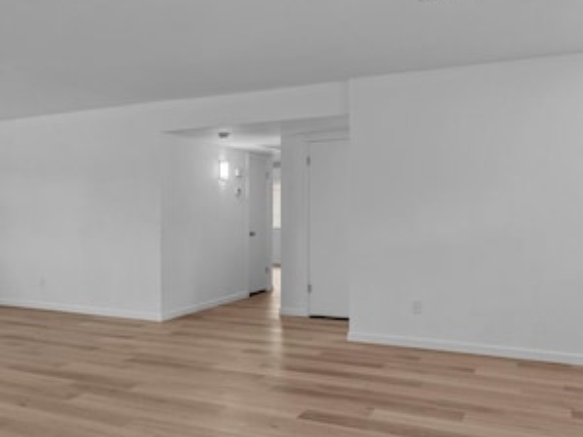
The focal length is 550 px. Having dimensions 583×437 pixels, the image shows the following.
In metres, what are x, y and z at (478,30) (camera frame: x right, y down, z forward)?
(1.30, -1.33, 4.02)

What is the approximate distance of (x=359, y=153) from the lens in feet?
17.7

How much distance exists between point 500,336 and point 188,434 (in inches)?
118

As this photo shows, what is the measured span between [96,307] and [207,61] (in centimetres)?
360

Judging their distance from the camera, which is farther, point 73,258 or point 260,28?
point 73,258

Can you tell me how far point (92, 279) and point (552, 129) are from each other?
5.27 meters

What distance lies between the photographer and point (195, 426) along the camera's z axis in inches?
126

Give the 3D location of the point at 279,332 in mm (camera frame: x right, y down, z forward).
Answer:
(-142, 1195, 5798)

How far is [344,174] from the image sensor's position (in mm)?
6480

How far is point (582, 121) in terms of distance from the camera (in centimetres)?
467

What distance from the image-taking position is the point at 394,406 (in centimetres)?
360

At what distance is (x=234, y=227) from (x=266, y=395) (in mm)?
4430

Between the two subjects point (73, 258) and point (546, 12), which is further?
point (73, 258)

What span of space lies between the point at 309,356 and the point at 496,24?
9.76 feet

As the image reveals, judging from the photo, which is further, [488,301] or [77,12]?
[488,301]

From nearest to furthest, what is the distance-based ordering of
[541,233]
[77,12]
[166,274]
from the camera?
[77,12]
[541,233]
[166,274]

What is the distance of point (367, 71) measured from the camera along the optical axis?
5142mm

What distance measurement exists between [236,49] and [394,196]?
2002 mm

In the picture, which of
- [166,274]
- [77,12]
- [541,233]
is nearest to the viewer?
[77,12]

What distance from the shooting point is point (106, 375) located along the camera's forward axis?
13.7ft

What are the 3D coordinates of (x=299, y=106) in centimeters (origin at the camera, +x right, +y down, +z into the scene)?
(6, -116, 574)

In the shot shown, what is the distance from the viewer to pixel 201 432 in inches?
123

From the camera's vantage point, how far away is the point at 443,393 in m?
3.89
